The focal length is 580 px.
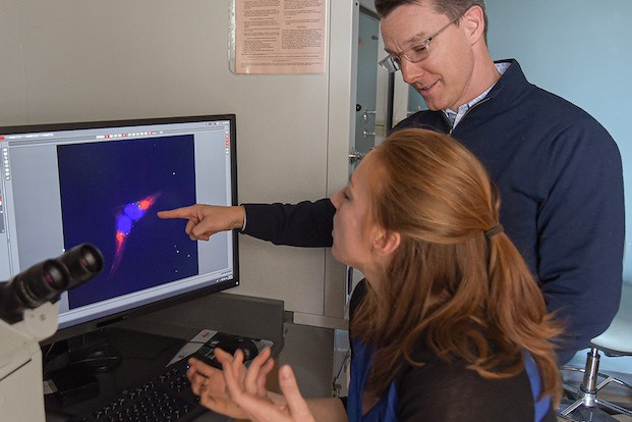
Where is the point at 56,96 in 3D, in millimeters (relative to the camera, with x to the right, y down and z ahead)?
(-716, -316, 1600)

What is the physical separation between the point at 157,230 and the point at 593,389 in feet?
7.12

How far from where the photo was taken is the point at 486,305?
92 centimetres

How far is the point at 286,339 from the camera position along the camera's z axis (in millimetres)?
1678

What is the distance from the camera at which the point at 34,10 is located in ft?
5.10

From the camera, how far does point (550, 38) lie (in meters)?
2.85

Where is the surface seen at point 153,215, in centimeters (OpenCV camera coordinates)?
(-38, 1, 134)

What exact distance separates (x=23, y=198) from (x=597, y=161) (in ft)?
3.71

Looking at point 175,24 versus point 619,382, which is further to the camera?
point 619,382

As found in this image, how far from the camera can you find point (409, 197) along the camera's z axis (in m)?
0.91

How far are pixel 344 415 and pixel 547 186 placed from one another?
0.63m

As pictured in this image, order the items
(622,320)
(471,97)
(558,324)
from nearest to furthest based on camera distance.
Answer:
(558,324)
(471,97)
(622,320)

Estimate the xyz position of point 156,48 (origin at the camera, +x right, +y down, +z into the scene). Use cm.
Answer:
(-42, -43, 152)

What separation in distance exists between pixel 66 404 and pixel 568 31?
270 centimetres

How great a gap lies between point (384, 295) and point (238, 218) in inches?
21.0

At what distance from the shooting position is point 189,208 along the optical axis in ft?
4.44

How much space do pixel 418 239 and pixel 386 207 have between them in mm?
77

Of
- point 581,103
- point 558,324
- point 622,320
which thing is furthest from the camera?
point 581,103

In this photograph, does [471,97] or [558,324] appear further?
[471,97]

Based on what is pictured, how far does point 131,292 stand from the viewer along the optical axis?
4.35ft

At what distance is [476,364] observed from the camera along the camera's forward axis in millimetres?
812

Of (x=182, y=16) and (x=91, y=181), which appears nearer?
(x=91, y=181)

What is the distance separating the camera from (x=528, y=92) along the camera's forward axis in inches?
50.1
